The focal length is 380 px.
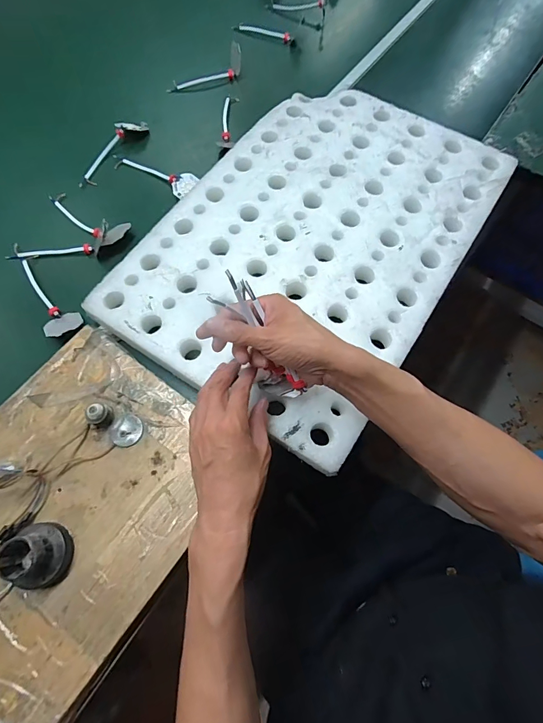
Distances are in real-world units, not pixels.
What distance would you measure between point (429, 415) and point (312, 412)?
0.13 metres

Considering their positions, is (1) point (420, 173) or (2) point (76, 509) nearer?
(2) point (76, 509)

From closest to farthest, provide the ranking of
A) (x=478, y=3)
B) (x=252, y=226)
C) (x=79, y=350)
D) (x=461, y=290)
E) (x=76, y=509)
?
(x=76, y=509), (x=79, y=350), (x=252, y=226), (x=478, y=3), (x=461, y=290)

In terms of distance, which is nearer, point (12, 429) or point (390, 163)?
point (12, 429)

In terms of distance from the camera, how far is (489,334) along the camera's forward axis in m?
1.23

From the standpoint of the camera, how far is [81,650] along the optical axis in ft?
1.21

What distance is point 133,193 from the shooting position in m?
0.61

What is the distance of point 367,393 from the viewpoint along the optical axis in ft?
1.19

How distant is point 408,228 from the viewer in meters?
0.53

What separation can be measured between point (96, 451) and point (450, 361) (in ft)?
3.69

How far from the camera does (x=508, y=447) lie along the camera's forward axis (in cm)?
35.6

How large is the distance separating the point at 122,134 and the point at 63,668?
72.7 centimetres

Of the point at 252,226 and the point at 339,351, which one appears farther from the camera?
the point at 252,226

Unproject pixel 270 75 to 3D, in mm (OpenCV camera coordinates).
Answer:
(-3, -550, 739)

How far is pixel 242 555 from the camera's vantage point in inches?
13.10

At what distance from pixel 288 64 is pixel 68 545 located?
88.5 centimetres

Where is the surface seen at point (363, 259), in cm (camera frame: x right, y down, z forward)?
(12.2, -13.5, 51.0)

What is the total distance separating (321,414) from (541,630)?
0.821ft

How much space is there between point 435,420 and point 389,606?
0.669ft

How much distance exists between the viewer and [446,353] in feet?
4.06

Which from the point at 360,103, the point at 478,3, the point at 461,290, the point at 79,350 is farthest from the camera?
the point at 461,290

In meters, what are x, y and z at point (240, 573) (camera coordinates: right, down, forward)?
(-0.026, 0.181, 0.328)

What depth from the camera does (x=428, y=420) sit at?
0.35 m
